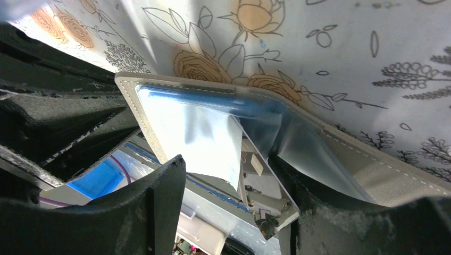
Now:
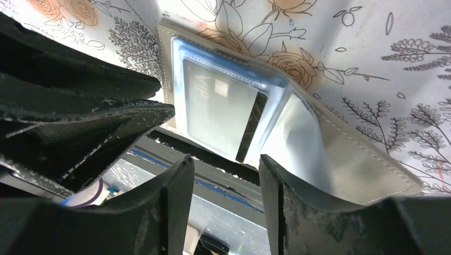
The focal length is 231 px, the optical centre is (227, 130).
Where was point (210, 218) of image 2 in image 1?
[231, 225]
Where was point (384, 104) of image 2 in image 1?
[386, 135]
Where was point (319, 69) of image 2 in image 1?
[303, 93]
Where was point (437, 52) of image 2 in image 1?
[444, 78]
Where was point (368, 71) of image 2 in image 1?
[360, 98]
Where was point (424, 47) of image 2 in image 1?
[425, 72]
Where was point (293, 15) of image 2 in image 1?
[262, 36]
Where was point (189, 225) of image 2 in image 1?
[214, 228]
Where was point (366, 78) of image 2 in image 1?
[358, 105]
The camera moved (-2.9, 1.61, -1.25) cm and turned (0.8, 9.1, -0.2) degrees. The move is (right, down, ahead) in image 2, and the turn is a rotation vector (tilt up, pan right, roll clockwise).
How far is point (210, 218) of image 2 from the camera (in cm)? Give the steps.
Match in image 1: (231, 225)
Lens distortion: small
With the camera's turn undone = (231, 225) rotated by (-0.8, -9.1, 0.2) degrees = (194, 230)
Disparity in x = 194 − 210 = -16 px
Pixels from centre = 194 − 227 = -33 px
Depth = (focal length × move right − pixels from centre × move ahead) / disparity = (231 × (-2.9) − (-33) × (-1.25)) / (-16) = (-669.9 − 41.25) / (-16) = -711.15 / (-16) = 44.4 cm
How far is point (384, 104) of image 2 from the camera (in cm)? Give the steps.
Match in image 1: (386, 135)
Lens distortion: small
With the camera's turn undone = (386, 135) rotated by (-0.8, -9.1, 0.2) degrees = (337, 138)
Disparity in x = 337 − 384 = -47 px
Pixels from centre = 337 − 227 = 110 px
Depth = (focal length × move right − pixels from centre × move ahead) / disparity = (231 × (-2.9) − 110 × (-1.25)) / (-47) = (-669.9 − (-137.5)) / (-47) = -532.4 / (-47) = 11.3 cm
